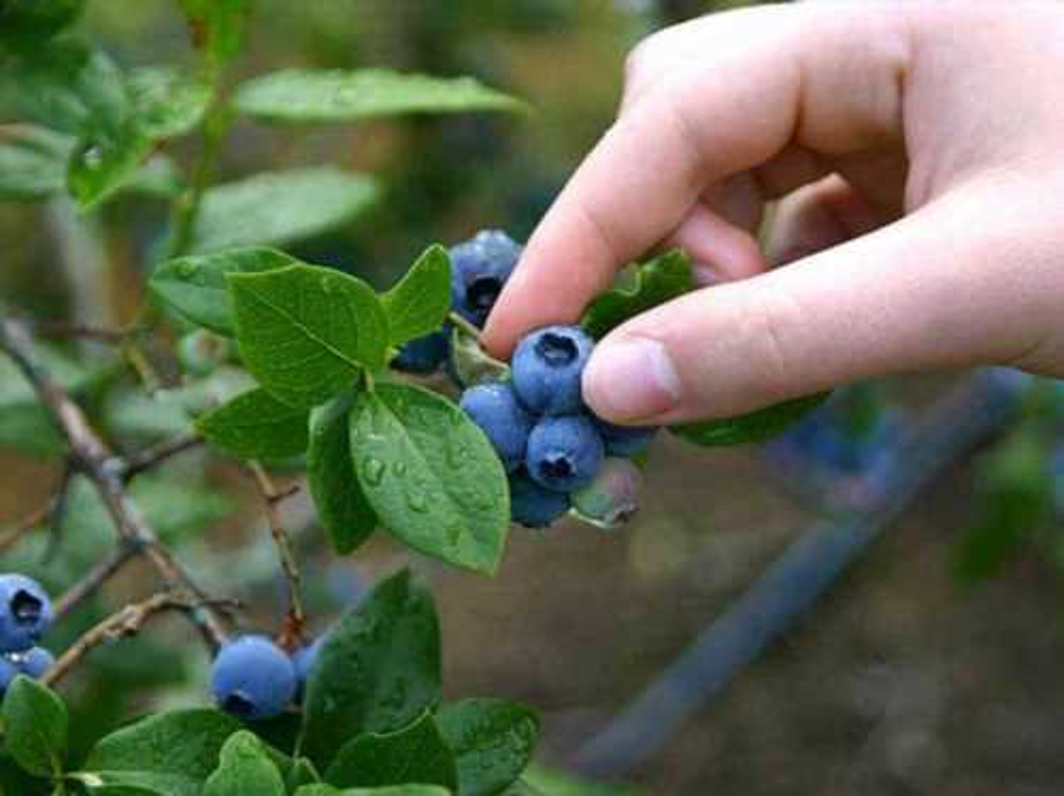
Ignore everything else; how wide is the berry stem seen at (284, 556), in cm?
Answer: Around 0.3cm
Between the two, the berry stem seen at (284, 556) and the green leaf seen at (362, 96), which is the larger?
Answer: The green leaf
Tell me how wide the branch seen at (122, 628) is. Measure in cm.
Answer: Around 0.4cm
Tell me the width of the blueberry cluster seen at (556, 435) in the real world. Measure in cm.
Answer: Around 2.8cm
Guess the length of the blueberry seen at (481, 273). Measure in cm.
Answer: Around 1.5cm
Could you estimate how far the blueberry seen at (481, 273) is from the camera, in cm?
Answer: Around 41.5cm
